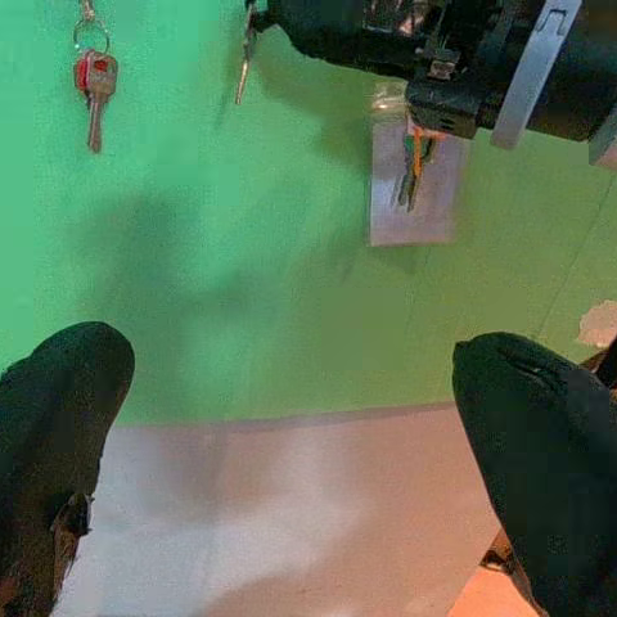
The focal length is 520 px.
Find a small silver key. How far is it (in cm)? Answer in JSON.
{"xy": [103, 70], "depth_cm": 25.0}
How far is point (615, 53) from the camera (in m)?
0.16
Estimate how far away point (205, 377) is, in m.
0.39
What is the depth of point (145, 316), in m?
0.35
